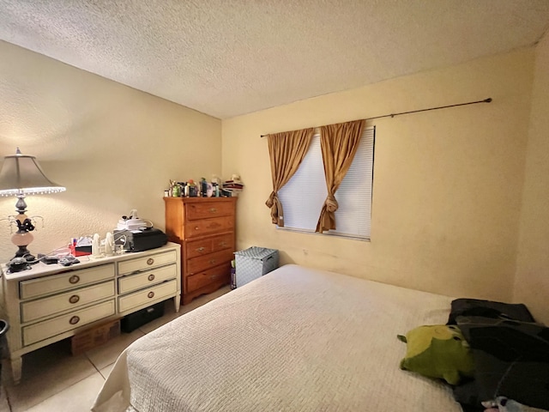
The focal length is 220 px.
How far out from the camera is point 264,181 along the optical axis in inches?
117

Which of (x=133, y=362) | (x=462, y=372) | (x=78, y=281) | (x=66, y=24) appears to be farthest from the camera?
(x=78, y=281)

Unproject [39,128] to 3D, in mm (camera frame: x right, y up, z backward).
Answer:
(-1961, 649, -1832)

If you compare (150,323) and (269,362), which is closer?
(269,362)

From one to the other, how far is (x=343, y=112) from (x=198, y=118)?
194 centimetres

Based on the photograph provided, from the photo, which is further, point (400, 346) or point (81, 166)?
point (81, 166)

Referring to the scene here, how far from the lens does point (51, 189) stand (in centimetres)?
171

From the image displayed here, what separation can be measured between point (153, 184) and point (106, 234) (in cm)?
74

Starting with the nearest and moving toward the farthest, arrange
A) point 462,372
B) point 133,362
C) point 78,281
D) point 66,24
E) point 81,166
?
point 462,372 < point 133,362 < point 66,24 < point 78,281 < point 81,166

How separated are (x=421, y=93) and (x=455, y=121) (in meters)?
0.38

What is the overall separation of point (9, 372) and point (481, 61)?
4.30 m

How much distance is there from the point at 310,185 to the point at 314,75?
1145 mm

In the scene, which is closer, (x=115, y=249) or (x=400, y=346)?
(x=400, y=346)

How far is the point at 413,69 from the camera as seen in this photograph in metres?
1.94

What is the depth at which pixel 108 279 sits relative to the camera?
1.88 meters

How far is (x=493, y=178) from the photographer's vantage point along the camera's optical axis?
1.74 metres

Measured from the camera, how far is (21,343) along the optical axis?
4.90ft

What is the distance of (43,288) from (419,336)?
244 centimetres

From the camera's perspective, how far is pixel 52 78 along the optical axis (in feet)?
6.15

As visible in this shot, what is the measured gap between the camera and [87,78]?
2061 mm

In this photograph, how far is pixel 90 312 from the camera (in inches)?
70.7

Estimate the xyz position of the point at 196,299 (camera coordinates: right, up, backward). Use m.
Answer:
(-0.98, -1.17, -2.75)

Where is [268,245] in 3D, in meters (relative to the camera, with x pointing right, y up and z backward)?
(-0.09, -0.53, -3.00)
